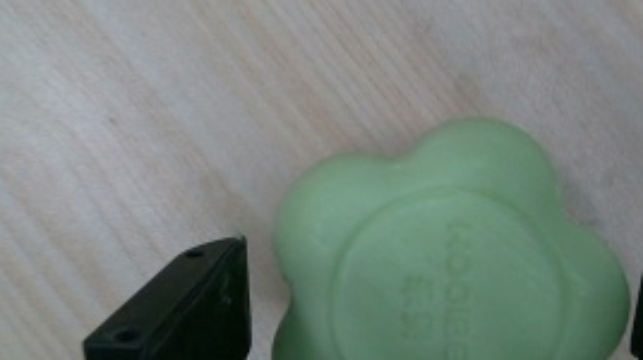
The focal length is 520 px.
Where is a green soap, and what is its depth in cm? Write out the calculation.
Location: (457, 313)
Edges: (293, 291), (627, 303)
Apparent size = sqrt((627 - 293)^2 + (303 - 291)^2) = 334 px
True size ≈ 5.7 cm
Distance = focal length * true size / apparent size = 520 * 5.7 / 334 = 8.9 cm
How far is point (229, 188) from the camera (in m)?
0.119
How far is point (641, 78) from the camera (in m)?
0.120
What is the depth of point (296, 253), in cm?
8.8
